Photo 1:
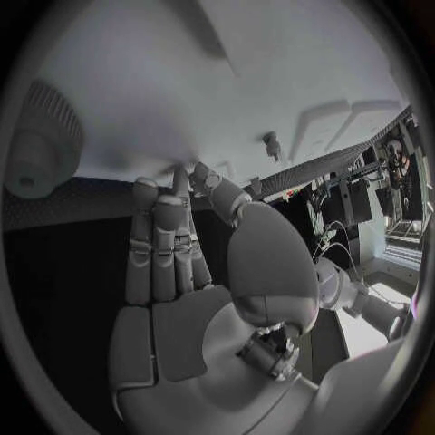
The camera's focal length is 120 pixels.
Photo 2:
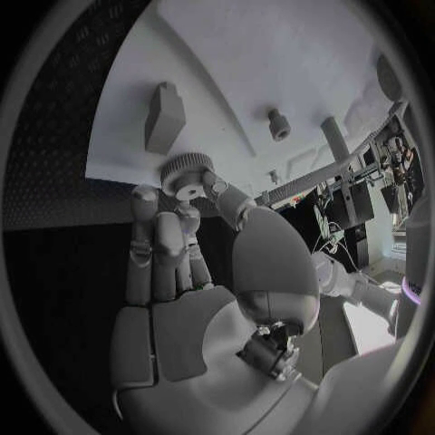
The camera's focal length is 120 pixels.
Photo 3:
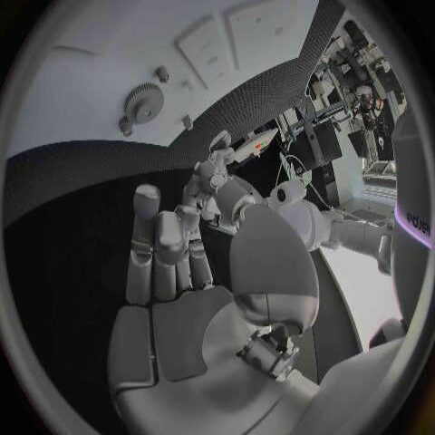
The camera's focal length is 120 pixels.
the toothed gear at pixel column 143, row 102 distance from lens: 12.3 cm
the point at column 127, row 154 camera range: 22.6 cm
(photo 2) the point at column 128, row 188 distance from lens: 12.6 cm
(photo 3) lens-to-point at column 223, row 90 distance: 20.4 cm
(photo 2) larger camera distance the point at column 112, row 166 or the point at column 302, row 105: the point at column 112, row 166
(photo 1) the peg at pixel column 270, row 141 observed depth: 9.7 cm
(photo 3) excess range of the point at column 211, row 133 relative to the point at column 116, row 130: 24.7 cm
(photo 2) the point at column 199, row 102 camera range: 6.3 cm
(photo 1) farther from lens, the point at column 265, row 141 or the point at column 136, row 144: the point at column 265, row 141
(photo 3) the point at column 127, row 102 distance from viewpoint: 11.4 cm
